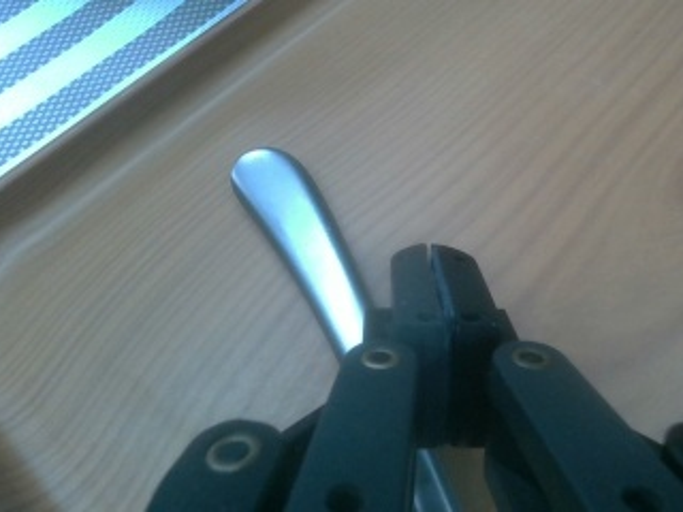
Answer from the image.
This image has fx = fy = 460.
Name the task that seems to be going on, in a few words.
Picking up or placing a utensil

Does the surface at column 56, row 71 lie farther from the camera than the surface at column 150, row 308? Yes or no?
yes

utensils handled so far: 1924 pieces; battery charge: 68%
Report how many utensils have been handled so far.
1924 pieces

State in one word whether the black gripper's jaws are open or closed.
Closed

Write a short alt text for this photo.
Black gripper over metal utensil on wood

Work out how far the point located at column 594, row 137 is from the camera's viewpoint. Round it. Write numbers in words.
twelve centimetres

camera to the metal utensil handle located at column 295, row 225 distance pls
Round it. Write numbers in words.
eleven centimetres

